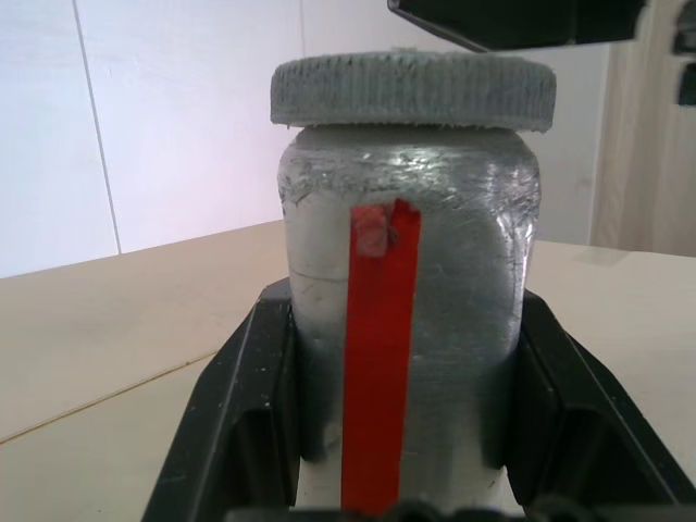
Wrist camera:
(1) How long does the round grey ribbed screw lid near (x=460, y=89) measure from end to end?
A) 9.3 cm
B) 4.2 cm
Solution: B
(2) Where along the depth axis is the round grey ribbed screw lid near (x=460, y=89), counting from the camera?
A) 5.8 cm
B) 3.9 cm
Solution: A
